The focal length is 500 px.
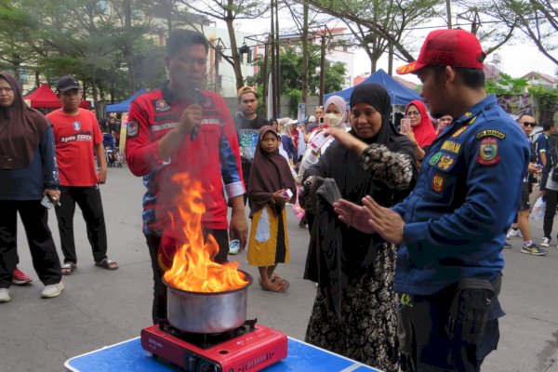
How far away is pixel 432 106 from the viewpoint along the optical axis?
74.0 inches

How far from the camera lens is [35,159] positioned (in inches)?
171

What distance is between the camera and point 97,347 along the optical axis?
3510 mm

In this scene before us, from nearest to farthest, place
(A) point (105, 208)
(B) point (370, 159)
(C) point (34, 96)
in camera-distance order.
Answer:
1. (B) point (370, 159)
2. (A) point (105, 208)
3. (C) point (34, 96)

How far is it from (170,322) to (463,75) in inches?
55.1

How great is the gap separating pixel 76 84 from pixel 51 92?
22.9 metres

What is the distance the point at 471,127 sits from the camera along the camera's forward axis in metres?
1.74

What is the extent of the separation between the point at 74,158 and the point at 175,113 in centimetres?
285

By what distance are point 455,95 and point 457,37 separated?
202 mm

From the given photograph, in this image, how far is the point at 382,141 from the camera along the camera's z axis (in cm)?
268

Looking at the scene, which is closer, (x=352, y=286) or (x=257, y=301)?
(x=352, y=286)

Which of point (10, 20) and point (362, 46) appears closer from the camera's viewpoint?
point (10, 20)

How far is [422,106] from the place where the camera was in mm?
5160

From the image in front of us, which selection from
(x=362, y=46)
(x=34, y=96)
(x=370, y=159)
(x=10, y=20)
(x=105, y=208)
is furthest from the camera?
(x=34, y=96)

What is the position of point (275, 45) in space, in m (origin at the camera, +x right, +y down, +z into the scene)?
(-0.13, -5.49, 19.48)

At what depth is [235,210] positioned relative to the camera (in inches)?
112

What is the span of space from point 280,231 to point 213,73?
240 centimetres

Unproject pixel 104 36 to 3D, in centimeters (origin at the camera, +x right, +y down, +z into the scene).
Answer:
(-94, -80, 269)

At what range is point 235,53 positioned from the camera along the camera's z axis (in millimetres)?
15102

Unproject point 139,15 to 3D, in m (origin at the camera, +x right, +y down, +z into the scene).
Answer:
(-0.60, -0.73, 2.13)

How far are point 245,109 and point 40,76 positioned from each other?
2957 cm

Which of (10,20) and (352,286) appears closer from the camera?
(352,286)

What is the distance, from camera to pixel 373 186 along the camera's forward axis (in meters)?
2.62
